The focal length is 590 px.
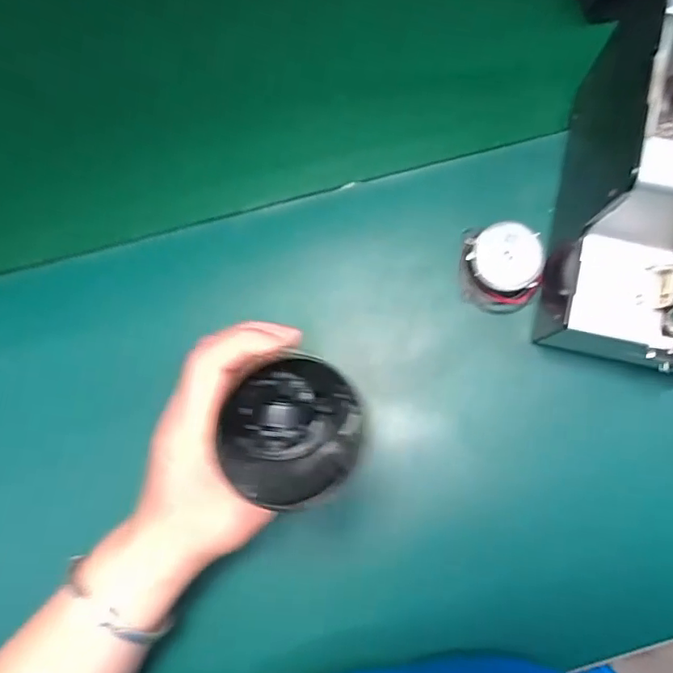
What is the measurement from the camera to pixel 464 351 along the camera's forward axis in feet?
1.256

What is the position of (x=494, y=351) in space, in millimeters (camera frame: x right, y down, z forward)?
(105, 10, 381)

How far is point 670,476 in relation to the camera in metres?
0.381

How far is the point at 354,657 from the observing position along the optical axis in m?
0.338

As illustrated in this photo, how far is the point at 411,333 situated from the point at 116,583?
0.220 m

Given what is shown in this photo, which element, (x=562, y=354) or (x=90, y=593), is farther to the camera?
(x=562, y=354)

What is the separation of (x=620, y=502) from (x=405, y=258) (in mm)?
221

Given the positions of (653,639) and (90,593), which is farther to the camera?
(653,639)

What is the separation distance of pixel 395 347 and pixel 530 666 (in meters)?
0.210

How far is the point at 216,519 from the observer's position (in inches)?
11.07

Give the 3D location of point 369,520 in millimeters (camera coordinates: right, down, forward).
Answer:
(22, 115, 364)

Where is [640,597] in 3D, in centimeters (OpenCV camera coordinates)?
(20.3, 17.4, 36.9)

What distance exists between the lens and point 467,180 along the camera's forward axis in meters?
0.401

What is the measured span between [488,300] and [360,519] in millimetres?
164

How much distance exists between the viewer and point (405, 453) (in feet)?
1.222

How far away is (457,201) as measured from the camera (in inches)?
15.72

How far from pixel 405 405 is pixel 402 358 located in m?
0.031

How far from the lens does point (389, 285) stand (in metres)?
0.398

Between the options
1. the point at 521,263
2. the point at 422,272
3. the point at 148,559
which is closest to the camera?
the point at 148,559

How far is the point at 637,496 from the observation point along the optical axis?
1.242 ft

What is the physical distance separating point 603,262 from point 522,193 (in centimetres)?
10.7

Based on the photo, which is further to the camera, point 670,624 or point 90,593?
point 670,624

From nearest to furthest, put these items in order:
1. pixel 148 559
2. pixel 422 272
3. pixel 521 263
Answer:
pixel 148 559 → pixel 521 263 → pixel 422 272
